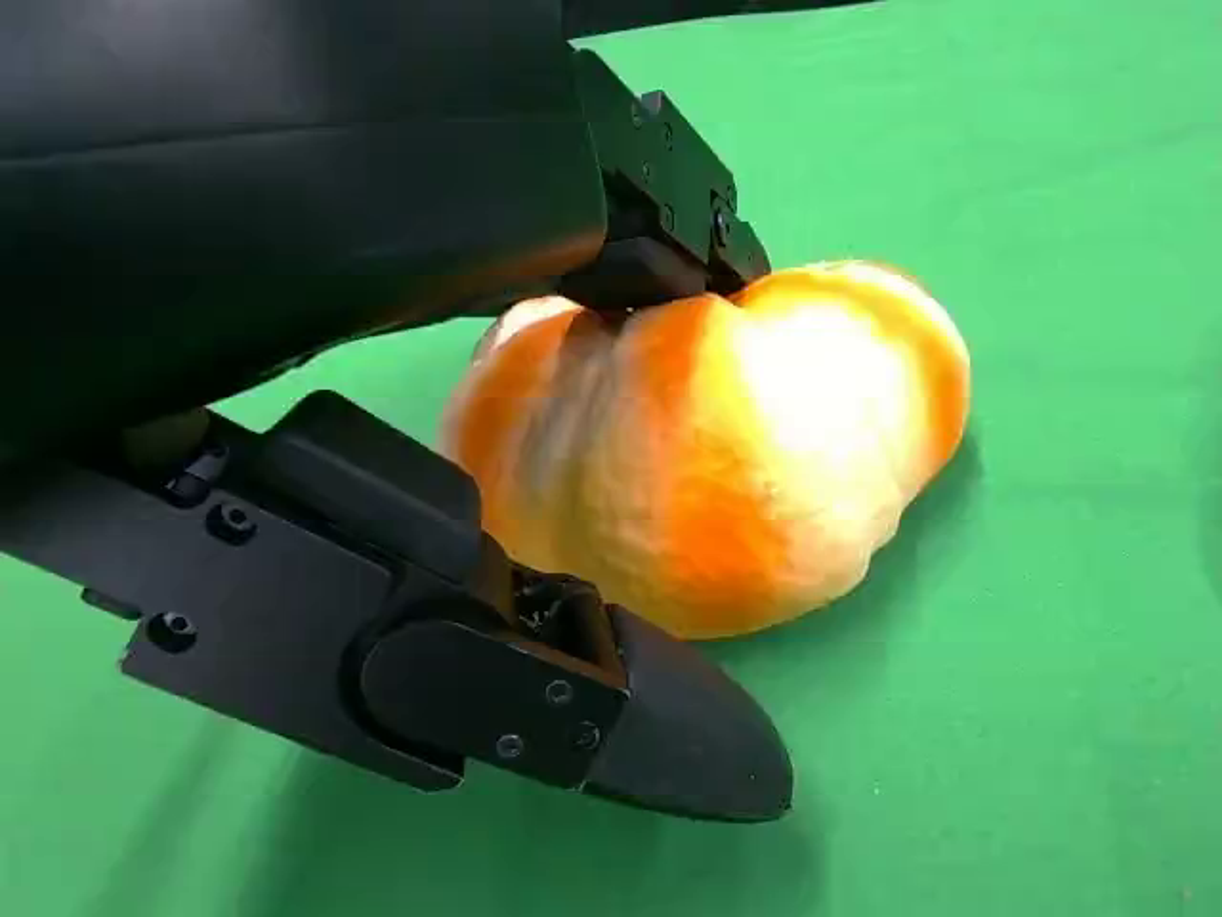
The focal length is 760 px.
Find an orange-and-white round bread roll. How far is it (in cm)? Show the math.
Location: (715, 457)
Opposite edges: (691, 298), (735, 636)
Size in pixels = √((735 − 691)² + (636 − 298)²) = 341 px
True size ≈ 5.7 cm
Distance = focal length × true size / size in pixels = 760 × 5.7 / 341 = 12.7 cm
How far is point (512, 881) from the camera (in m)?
0.12
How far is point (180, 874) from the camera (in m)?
0.13
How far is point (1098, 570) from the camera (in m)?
0.14
